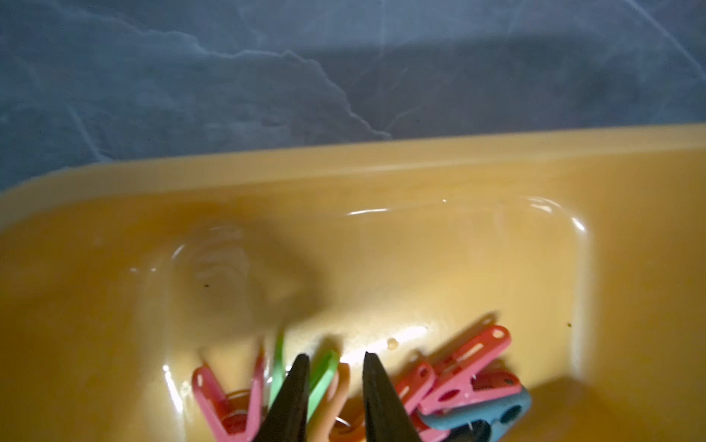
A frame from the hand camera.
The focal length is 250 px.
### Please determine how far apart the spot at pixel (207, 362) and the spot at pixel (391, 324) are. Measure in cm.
8.7 cm.

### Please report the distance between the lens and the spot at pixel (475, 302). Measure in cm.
13.3 cm.

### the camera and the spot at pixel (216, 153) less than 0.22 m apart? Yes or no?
Yes.

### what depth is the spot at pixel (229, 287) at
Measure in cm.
11.0 cm.

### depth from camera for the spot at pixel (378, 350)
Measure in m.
0.126 m.

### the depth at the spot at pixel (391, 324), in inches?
4.9 in.

